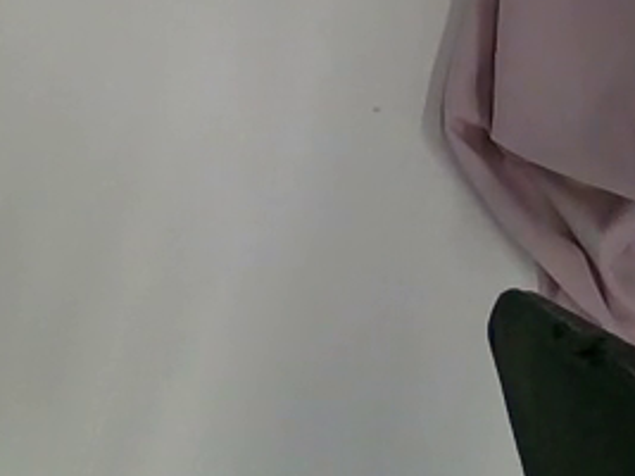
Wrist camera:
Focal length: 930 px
[INFO] closer: the surface at (307, 101) or the surface at (86, 462): surface at (86, 462)
[INFO] the surface at (170, 158) z distance from camera (centimetres): 43
[INFO] depth of the surface at (327, 253) (centimetres): 44
[INFO] camera depth of the surface at (514, 82) (centimetres): 43
[INFO] 3D distance between the surface at (514, 82) and the surface at (395, 158) (centimetres): 7
